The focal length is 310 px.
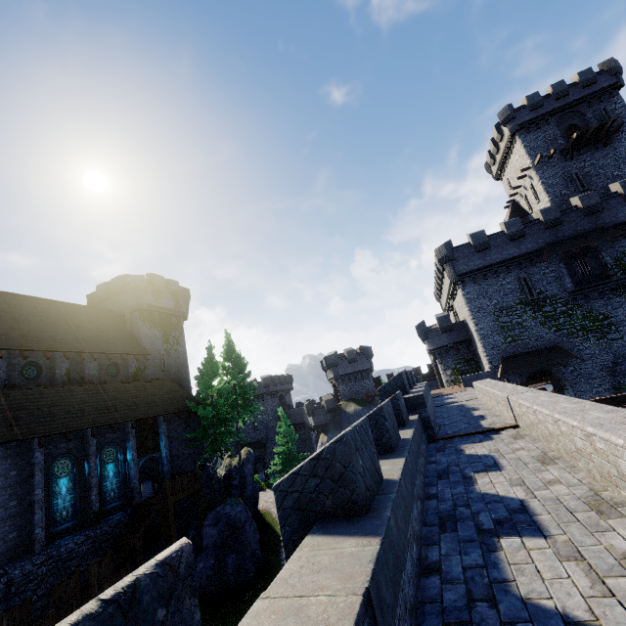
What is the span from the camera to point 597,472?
17.7 feet

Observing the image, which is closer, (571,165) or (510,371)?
(510,371)

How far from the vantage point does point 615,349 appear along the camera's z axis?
84.2 ft

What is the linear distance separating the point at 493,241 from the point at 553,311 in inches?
319

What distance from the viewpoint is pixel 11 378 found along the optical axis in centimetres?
2050

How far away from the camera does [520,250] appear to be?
94.6 feet

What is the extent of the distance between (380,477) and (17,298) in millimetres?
31421

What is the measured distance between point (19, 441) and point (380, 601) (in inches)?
912

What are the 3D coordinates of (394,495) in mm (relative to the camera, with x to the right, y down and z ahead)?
(1100, 2456, 4215)

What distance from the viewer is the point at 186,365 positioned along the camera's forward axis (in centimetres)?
3544

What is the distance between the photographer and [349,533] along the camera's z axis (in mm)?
3424

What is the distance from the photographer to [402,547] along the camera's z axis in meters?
3.73

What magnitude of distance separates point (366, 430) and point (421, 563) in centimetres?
189

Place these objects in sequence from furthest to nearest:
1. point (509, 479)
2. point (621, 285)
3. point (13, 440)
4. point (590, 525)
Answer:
point (621, 285) > point (13, 440) > point (509, 479) > point (590, 525)

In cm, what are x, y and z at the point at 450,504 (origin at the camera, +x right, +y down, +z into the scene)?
(263, 366, 599)

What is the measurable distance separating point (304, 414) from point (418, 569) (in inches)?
1957

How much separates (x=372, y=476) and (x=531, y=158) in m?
43.6

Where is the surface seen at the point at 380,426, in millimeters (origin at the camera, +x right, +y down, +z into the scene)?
(1461, 2449, 6727)

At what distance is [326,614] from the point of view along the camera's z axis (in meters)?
2.26

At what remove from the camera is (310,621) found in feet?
7.32

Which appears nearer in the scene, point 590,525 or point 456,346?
point 590,525

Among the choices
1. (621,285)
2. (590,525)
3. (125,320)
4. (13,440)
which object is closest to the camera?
(590,525)

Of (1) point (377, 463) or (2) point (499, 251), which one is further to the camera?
(2) point (499, 251)
